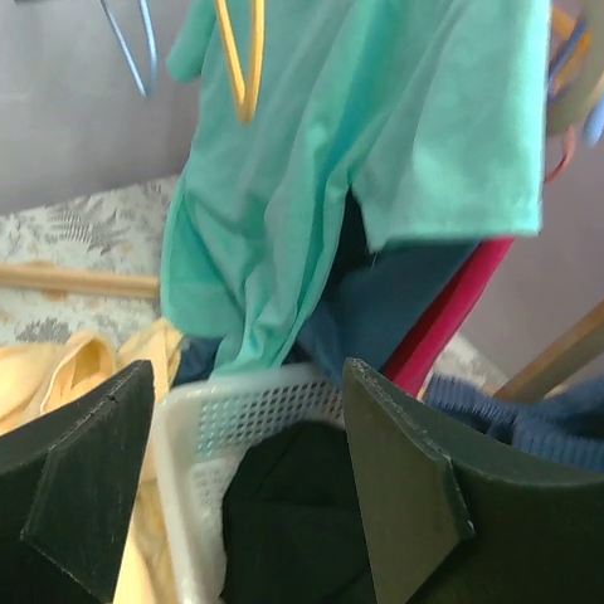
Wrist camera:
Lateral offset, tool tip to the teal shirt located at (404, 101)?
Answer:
Right: 3.7 inches.
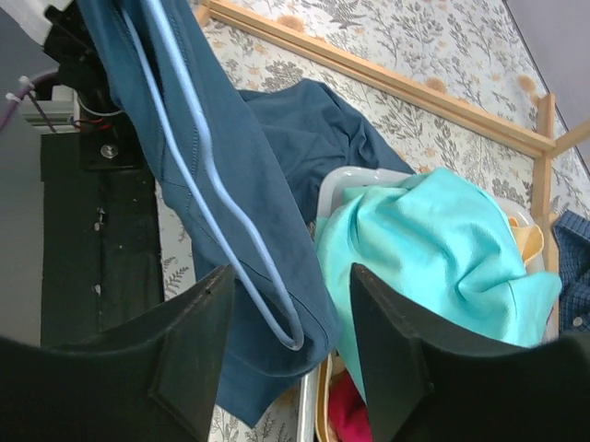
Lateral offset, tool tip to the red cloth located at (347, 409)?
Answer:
Right: 1.7 inches.
